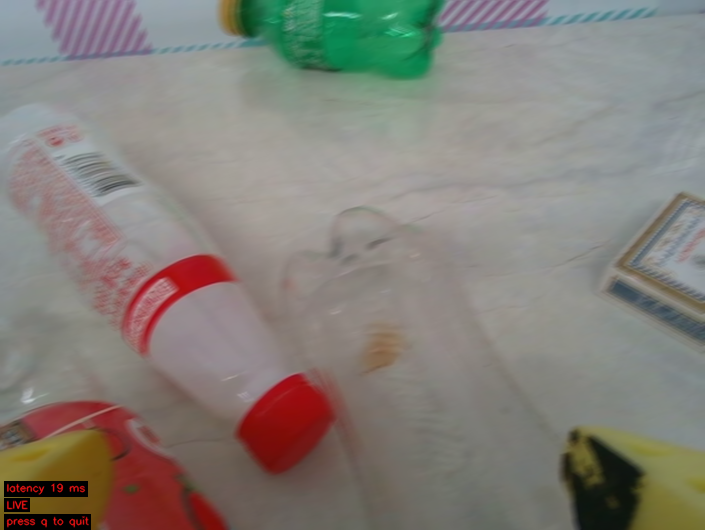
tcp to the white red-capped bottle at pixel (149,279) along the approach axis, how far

approximately 7.8 cm

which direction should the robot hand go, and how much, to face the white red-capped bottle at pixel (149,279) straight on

left by 6.6 cm, up by 0.1 cm

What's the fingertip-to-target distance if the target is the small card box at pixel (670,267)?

approximately 16.2 cm

